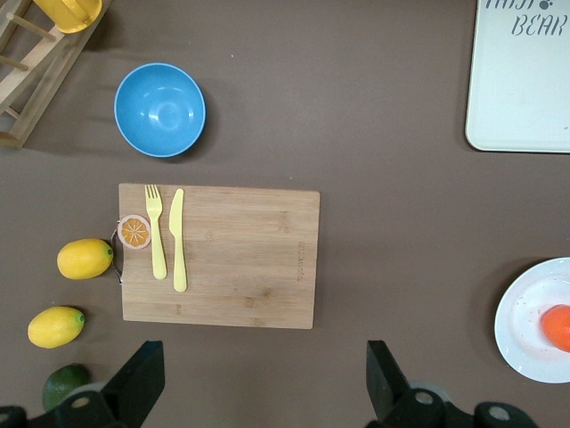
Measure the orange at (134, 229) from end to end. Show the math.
Actual size ≈ 5.6 cm
Endpoints: (134, 215), (134, 249)
Apparent size = 249 - 215 = 34 px
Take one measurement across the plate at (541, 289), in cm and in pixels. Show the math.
Actual size ≈ 19.9 cm
Endpoints: (532, 267), (532, 378)
Apparent size = 378 - 267 = 111 px
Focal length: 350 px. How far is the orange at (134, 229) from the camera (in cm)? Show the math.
Distance from the camera = focal length * actual size / apparent size = 350 * 5.6 / 34 = 57.6 cm
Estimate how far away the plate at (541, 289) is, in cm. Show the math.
Distance from the camera = focal length * actual size / apparent size = 350 * 19.9 / 111 = 62.7 cm
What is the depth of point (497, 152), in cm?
56.5
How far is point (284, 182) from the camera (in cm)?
57.1
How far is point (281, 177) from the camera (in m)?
0.570
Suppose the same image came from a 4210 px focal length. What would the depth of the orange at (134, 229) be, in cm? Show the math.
Distance from the camera = focal length * actual size / apparent size = 4210 * 5.6 / 34 = 693.4 cm
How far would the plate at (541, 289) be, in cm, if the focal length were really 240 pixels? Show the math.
Distance from the camera = focal length * actual size / apparent size = 240 * 19.9 / 111 = 43.0 cm
